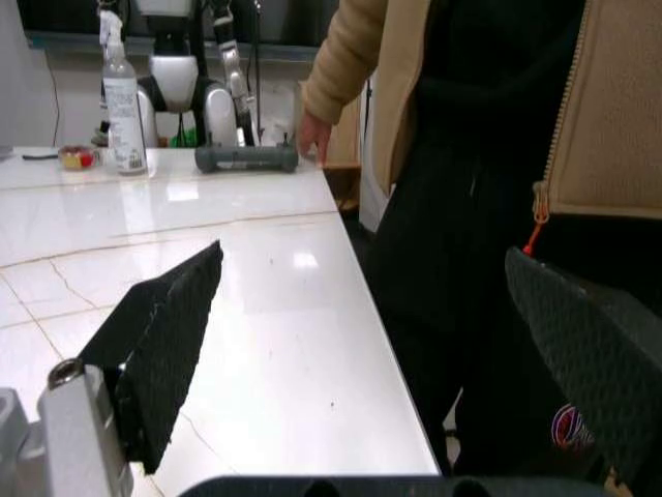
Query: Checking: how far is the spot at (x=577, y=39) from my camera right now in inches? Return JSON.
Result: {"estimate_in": 11.7}
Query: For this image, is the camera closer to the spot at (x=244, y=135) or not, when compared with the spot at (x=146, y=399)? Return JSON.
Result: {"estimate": false}
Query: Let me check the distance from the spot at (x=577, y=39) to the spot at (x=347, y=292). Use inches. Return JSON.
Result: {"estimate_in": 11.0}
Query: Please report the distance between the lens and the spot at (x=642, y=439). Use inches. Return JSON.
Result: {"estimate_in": 2.9}
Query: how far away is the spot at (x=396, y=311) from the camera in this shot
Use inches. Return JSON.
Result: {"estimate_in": 18.6}
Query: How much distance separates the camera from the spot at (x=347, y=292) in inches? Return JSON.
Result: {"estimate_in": 14.6}
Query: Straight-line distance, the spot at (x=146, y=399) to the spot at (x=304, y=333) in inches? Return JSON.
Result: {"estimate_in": 9.6}
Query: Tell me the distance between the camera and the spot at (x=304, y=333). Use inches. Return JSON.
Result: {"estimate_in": 12.4}
